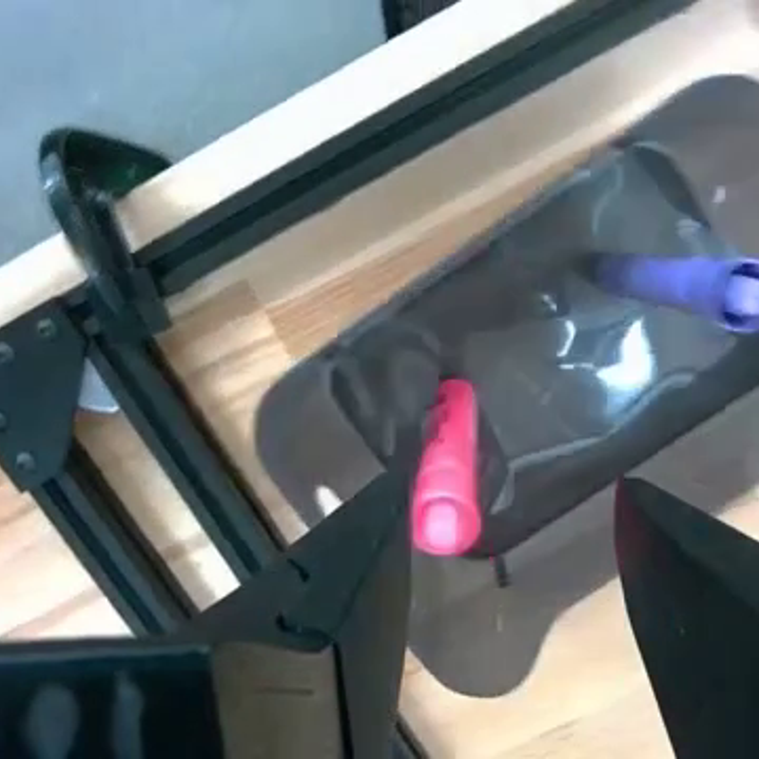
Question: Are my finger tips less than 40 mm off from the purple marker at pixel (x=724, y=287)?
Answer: no

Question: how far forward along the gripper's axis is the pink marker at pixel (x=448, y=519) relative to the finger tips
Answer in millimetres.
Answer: 63

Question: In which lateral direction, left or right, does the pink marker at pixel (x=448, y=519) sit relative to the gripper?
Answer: left

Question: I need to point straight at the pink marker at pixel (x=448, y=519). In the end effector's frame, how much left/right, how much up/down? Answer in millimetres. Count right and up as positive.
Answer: [-14, -41]

